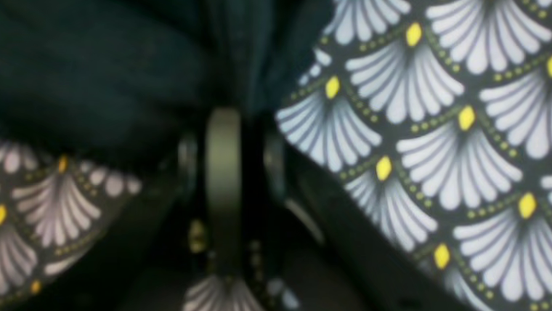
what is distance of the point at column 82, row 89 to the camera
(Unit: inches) That's 4.5 in.
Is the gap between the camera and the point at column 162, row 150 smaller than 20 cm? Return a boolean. True
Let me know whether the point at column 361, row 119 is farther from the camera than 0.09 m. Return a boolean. True
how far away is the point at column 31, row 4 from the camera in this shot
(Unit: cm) It's 11.7 cm away.
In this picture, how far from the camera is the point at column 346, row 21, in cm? About 12.2 cm.
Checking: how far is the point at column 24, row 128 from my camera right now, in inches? Depth: 4.6 in.
